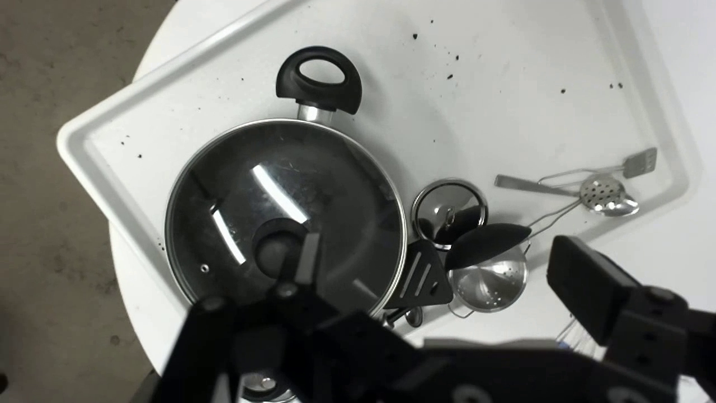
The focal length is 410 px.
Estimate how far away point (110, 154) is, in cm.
53.2
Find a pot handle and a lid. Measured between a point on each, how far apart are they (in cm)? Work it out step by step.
Pot handle: at (331, 97), depth ≈ 39.8 cm
Lid: at (284, 181), depth ≈ 43.2 cm
Offset in the image plane ≈ 9.5 cm
Depth offset = 43.2 - 39.8 = 3.4 cm
Total distance = √(offset in the image plane² + depth offset²) = √(9.5² + 3.4²) = 10.1 cm
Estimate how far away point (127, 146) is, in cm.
53.0
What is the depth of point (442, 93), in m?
0.510
